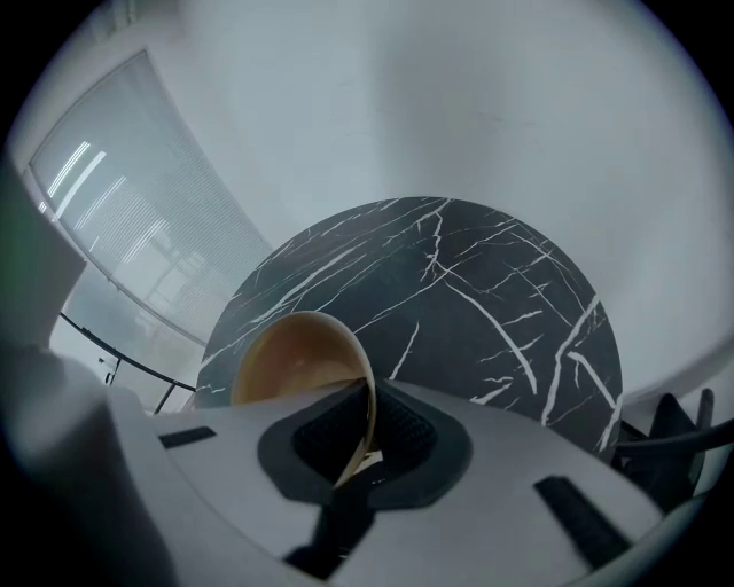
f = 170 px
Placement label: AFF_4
Now find how far point (306, 151) is from the worktop @ (482, 286). In centimeters, please.

~77.6 cm

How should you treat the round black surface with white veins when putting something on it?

Lower things gently to avoid scratching it

Which one's further back, the worktop @ (482, 286) or point (520, 351)?

the worktop @ (482, 286)

Along the viewing direction, how far away is point (520, 195) in centimeters?

~25.9 cm

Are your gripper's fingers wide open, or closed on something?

Closed on something

How far from the camera would you say point (470, 151) is in centimeters?

~27.1 cm

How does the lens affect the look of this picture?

Fisheye distortion with dark corners

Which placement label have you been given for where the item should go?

The placement label is AFF_4.

